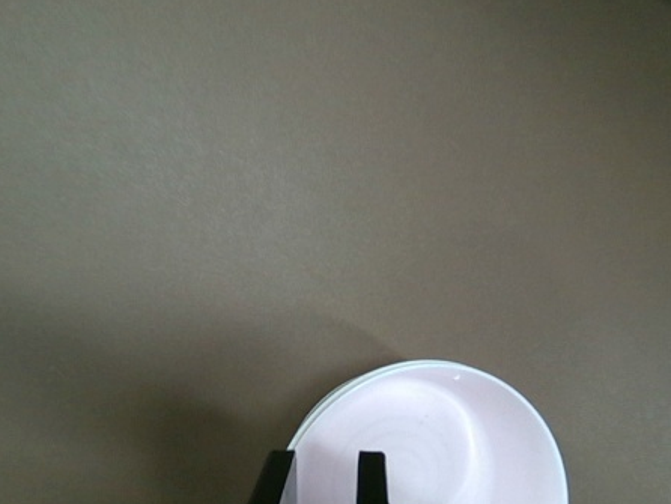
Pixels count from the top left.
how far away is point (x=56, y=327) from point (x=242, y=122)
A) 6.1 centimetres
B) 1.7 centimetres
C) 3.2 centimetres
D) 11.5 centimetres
D
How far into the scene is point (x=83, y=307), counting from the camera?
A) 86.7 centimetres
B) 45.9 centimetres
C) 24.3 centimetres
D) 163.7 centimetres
C
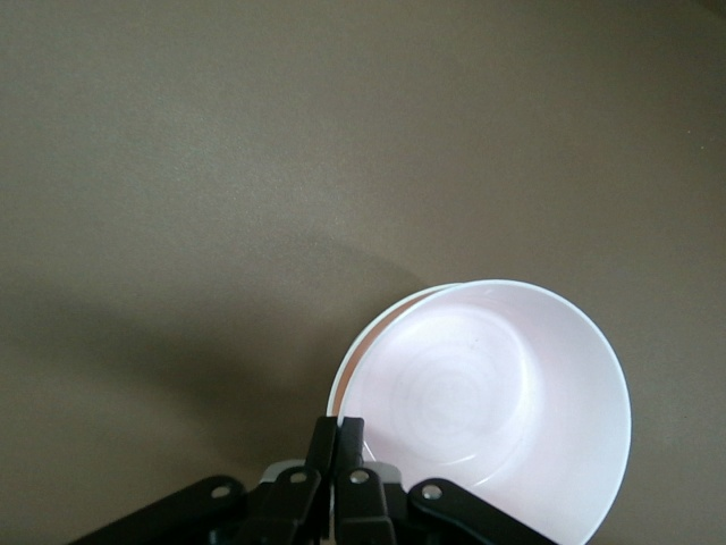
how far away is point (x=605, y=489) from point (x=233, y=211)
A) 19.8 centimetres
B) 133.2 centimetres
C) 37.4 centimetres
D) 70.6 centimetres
A
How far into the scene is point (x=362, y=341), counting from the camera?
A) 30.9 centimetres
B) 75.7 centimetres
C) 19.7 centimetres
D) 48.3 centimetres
C
